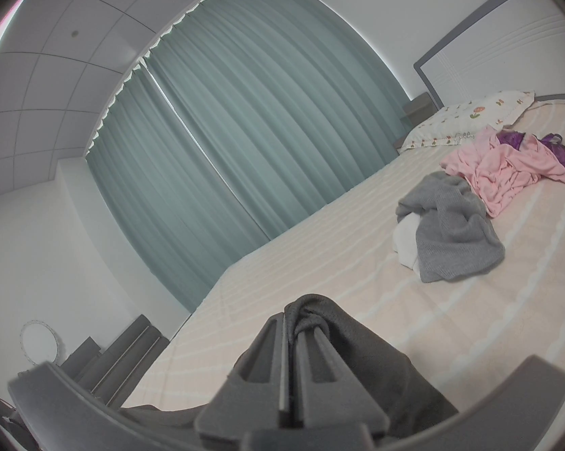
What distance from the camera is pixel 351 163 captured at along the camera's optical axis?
1.308 meters

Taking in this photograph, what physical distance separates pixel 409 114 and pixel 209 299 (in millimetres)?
1937

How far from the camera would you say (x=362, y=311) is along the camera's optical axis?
262 millimetres

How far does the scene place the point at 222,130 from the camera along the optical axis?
1339mm

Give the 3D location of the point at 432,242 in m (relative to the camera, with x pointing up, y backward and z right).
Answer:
(-0.027, -0.218, 0.231)

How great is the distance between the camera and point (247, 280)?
781 millimetres

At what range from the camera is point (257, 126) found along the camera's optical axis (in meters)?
1.299

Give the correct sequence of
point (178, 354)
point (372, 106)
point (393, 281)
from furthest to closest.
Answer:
point (372, 106), point (178, 354), point (393, 281)

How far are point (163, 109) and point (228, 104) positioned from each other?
28.74 inches

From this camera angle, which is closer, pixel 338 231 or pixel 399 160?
pixel 338 231

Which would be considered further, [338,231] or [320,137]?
[320,137]

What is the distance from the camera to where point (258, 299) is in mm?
548

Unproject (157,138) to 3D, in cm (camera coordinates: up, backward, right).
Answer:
(87.6, -143.0, -127.0)

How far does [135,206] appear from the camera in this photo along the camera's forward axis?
171.9 cm

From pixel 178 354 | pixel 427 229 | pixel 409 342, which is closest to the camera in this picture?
pixel 409 342

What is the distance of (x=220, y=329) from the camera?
509 millimetres

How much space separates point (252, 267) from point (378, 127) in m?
1.416

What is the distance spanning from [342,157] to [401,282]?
1258mm

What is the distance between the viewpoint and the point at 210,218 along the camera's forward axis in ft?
5.354

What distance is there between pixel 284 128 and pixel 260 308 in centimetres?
129.0

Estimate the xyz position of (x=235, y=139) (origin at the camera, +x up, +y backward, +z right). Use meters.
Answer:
(0.718, -1.353, -0.397)

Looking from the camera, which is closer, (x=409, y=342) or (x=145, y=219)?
(x=409, y=342)

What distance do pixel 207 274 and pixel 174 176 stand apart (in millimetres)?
1112
